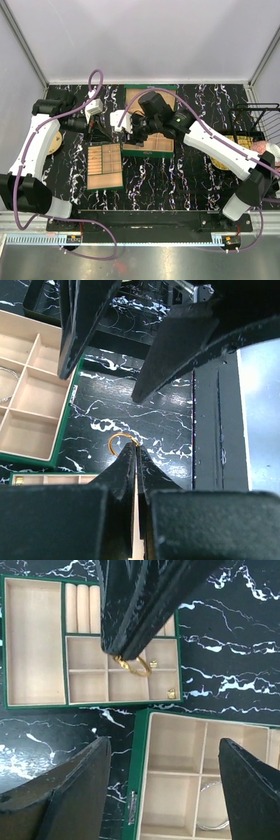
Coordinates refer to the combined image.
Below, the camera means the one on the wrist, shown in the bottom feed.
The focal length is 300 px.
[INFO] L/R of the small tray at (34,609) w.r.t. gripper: left
